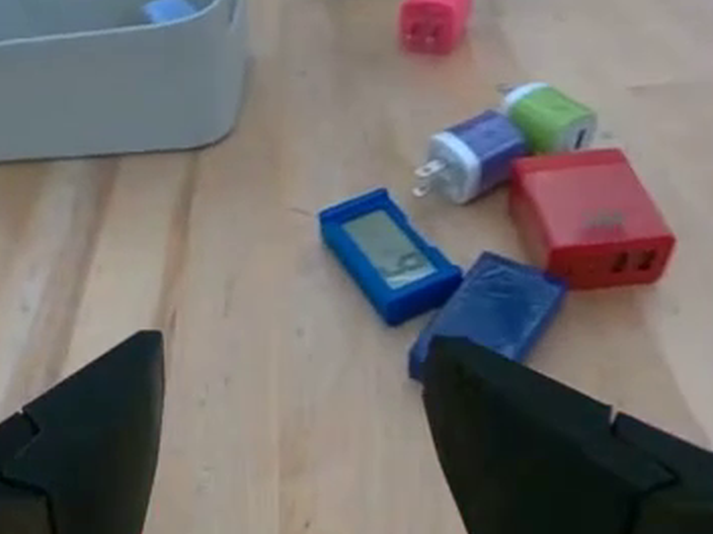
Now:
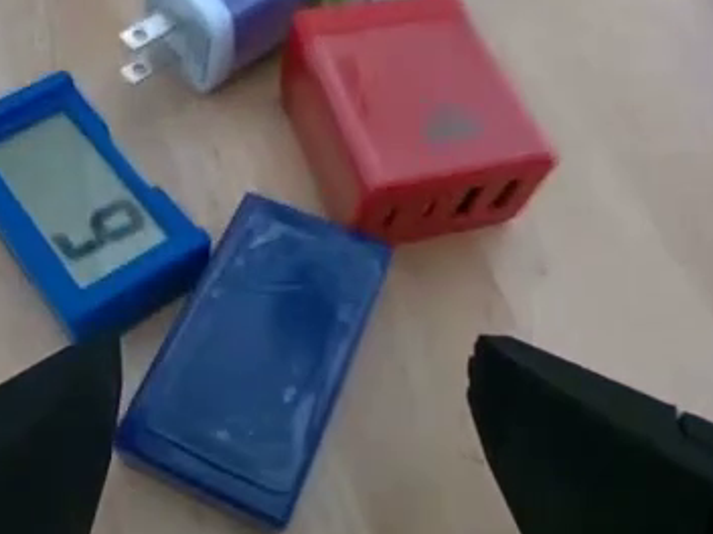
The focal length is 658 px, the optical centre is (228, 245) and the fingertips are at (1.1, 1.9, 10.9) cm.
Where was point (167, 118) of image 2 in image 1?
[439, 215]
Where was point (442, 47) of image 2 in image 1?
[610, 178]
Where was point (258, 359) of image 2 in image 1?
[484, 325]
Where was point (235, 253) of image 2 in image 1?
[475, 278]
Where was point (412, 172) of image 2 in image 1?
[580, 242]
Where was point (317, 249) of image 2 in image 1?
[522, 279]
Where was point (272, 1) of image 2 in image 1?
[504, 153]
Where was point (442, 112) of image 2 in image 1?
[603, 212]
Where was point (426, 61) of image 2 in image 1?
[598, 186]
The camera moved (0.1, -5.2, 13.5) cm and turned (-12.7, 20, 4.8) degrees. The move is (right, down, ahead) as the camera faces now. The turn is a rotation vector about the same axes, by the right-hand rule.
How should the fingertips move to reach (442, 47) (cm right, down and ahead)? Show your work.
In image 1: (610, 178)
Lens distortion: small
Corrected for the turn = (610, 178) rotated by (12.7, -20, -4.8) degrees = (344, 21)
Parallax in x = 344 - 442 = -98 px
Pixels from centre = 344 - 228 = 116 px
Depth = (focal length * move right - pixels from centre * move ahead) / parallax = (658 * 0.1 - 116 * 13.5) / (-98) = (65.8 - 1566) / (-98) = -1500.2 / (-98) = 15.3 cm
Right of the camera = (x - centre x) * depth / focal length = (442 - 228) * 15.3 / 658 = 5.0 cm
Down from the camera = (y - centre y) * depth / focal length = (47 - 245) * 15.3 / 658 = -4.6 cm
Offset = (right, down, depth) - fingertips = (5.0, -4.6, 15.3) - (1.1, 1.9, 10.9) = (3.9, -6.5, 4.4) cm
Between the fingers? no
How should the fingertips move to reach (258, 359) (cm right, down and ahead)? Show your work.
In image 1: (484, 325)
Lens distortion: small
Corrected for the turn = (484, 325) rotated by (12.7, -20, -4.8) degrees = (241, 166)
Parallax in y = 166 - 359 = -193 px
Pixels from centre = 166 - 245 = -79 px
Depth = (focal length * move down - pixels from centre * move ahead) / parallax = (658 * (-5.2) - (-79) * 13.5) / (-193) = (-3421.6 - (-1066.5)) / (-193) = -2355.1 / (-193) = 12.2 cm
Right of the camera = (x - centre x) * depth / focal length = (258 - 228) * 12.2 / 658 = 0.6 cm
Down from the camera = (y - centre y) * depth / focal length = (359 - 245) * 12.2 / 658 = 2.1 cm
Offset = (right, down, depth) - fingertips = (0.6, 2.1, 12.2) - (1.1, 1.9, 10.9) = (-0.5, 0.2, 1.3) cm
Between the fingers? maybe
